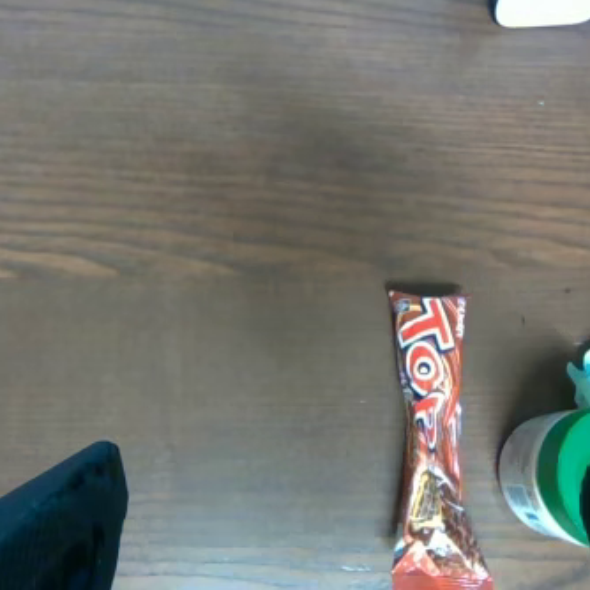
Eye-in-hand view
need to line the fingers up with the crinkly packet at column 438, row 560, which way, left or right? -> right
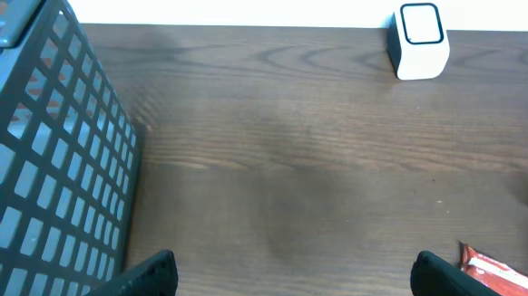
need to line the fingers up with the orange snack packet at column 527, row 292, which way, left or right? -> right
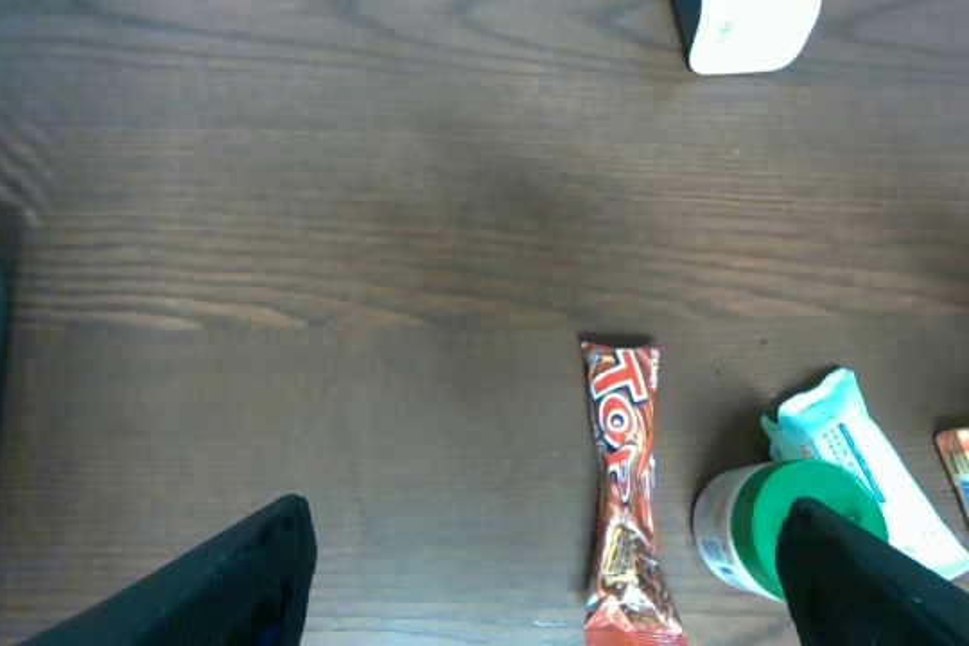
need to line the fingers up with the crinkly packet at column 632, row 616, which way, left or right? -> right
